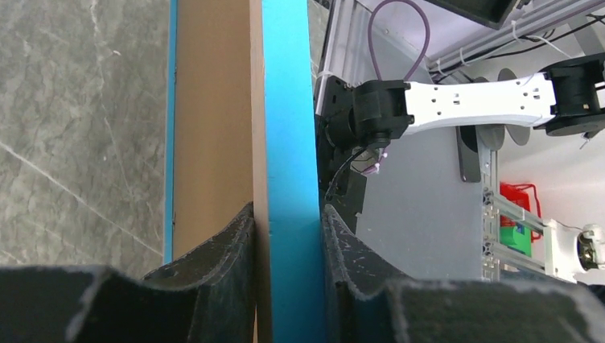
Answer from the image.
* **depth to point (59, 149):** 36.2 cm
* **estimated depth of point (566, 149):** 178.3 cm
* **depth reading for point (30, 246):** 33.6 cm
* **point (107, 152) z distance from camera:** 38.7 cm
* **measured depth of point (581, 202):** 200.8 cm
